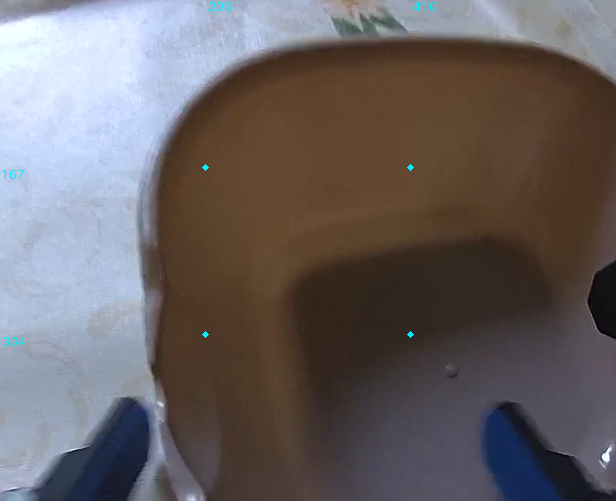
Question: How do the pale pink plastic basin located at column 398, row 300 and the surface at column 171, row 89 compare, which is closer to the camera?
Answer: The pale pink plastic basin located at column 398, row 300

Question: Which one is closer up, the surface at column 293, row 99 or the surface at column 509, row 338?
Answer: The surface at column 293, row 99

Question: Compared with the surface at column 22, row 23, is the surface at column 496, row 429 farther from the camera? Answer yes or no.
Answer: No

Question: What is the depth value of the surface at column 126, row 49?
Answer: Approx. 17.2cm

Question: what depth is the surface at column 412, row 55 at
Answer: Approx. 10.4cm

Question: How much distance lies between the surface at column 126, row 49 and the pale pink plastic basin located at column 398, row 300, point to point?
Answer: Approx. 14.3cm

